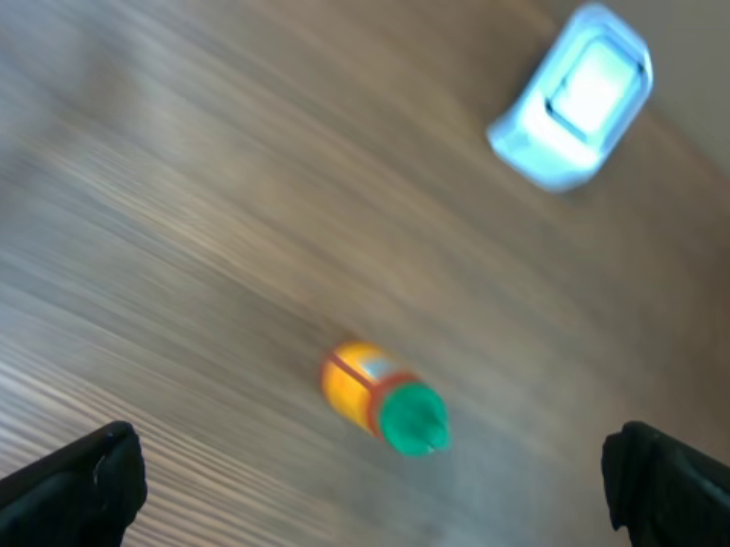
### Is the gripper going to be short of the bottle at (x=377, y=394) even after moving 10cm in the direction it points?
yep

